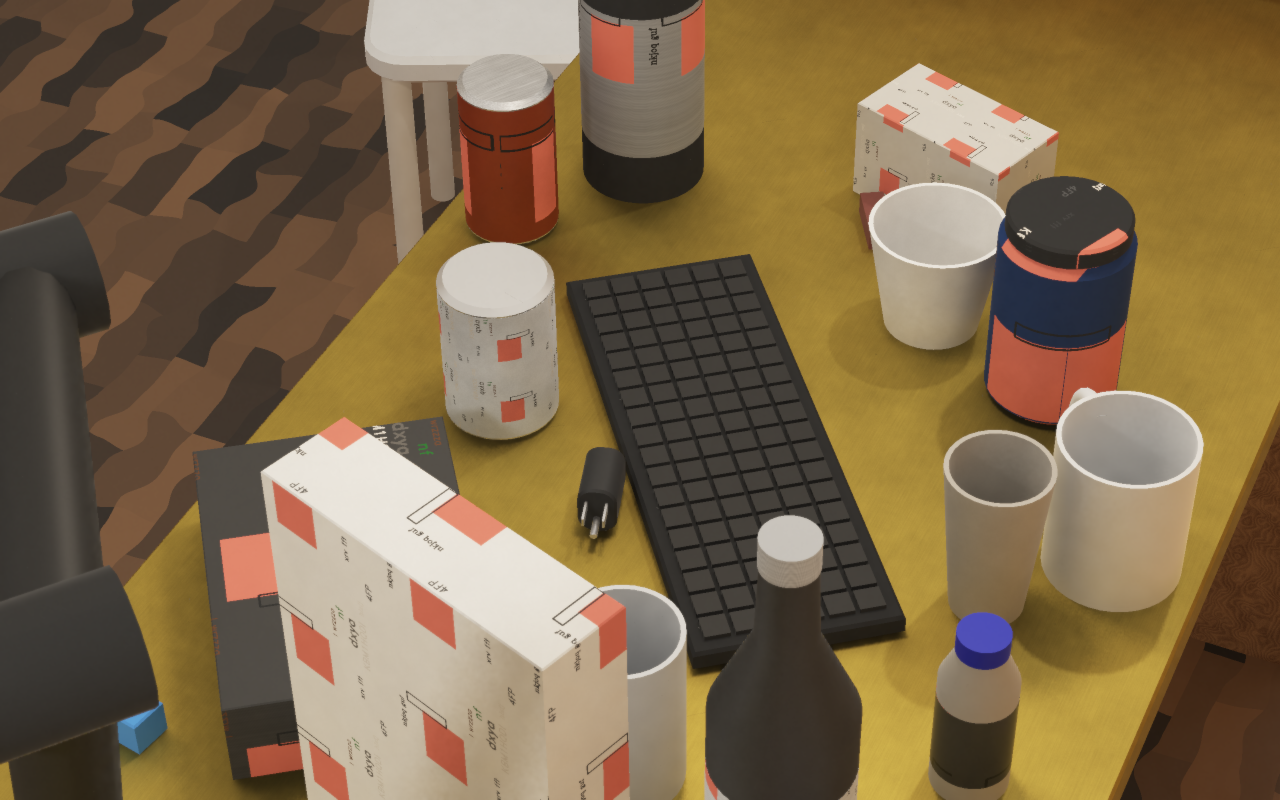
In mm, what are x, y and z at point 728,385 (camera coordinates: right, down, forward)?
(57, -9, 1710)

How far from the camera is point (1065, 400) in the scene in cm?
168.2

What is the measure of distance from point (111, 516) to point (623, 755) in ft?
5.070

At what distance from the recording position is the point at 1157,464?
159.6cm

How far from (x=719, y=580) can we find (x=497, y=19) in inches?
42.84

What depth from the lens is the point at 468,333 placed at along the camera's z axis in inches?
64.47

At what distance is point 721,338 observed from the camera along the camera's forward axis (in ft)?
5.725

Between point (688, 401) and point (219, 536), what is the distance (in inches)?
12.82

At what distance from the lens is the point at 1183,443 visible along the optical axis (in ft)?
5.137

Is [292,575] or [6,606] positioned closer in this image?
[6,606]

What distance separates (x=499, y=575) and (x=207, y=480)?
44.0cm

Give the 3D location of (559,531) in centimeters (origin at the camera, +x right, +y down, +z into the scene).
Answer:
(-5.0, 8.2, 163.4)

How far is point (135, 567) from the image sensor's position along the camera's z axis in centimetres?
263.5

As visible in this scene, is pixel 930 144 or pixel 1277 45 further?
pixel 1277 45

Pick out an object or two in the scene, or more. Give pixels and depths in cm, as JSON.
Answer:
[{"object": "bottle", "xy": [975, 712], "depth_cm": 141.5}, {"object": "jar", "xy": [1059, 295], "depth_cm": 162.5}]

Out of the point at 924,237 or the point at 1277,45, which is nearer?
the point at 924,237

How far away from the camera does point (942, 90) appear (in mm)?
1851

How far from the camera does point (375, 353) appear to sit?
5.786 ft
